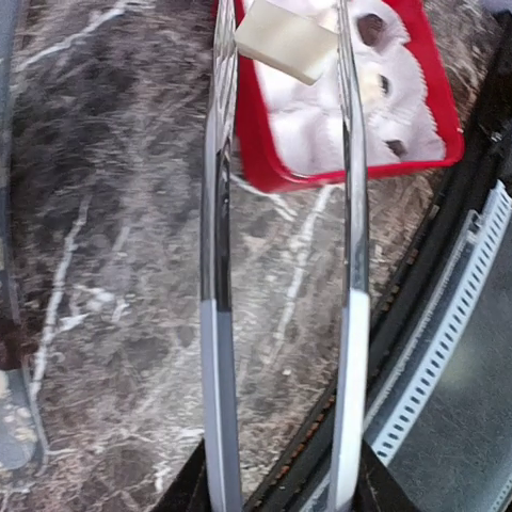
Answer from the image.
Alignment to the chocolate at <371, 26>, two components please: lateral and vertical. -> Approximately 0.092 meters to the right and 0.172 meters up.
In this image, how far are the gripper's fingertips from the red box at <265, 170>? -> I'd put it at 0.183 meters.
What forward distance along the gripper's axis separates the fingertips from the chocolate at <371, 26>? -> It's 0.304 meters.
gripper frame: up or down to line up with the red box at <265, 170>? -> For pointing at the red box at <265, 170>, the required vertical shift in the gripper's frame is up.
